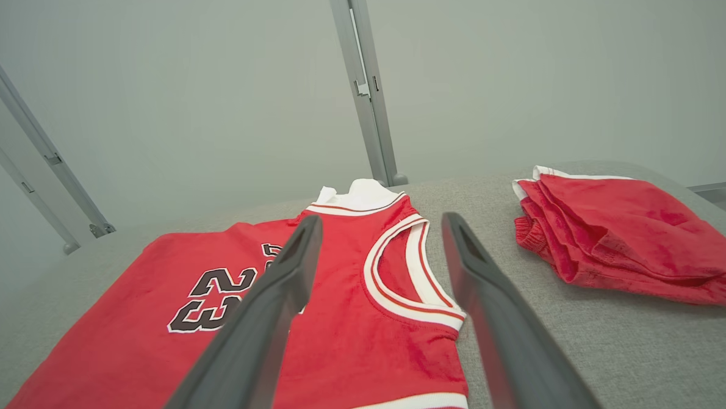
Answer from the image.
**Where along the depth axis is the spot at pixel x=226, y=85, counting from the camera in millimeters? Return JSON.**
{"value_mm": 732}

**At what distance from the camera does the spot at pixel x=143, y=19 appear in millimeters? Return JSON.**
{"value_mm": 671}

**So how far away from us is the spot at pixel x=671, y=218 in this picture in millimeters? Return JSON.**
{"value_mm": 262}

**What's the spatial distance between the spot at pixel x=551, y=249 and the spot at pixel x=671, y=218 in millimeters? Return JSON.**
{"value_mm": 130}

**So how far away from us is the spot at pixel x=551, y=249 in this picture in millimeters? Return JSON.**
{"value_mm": 251}

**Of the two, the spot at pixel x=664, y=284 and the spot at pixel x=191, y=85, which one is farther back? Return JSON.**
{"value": "spot at pixel x=191, y=85"}

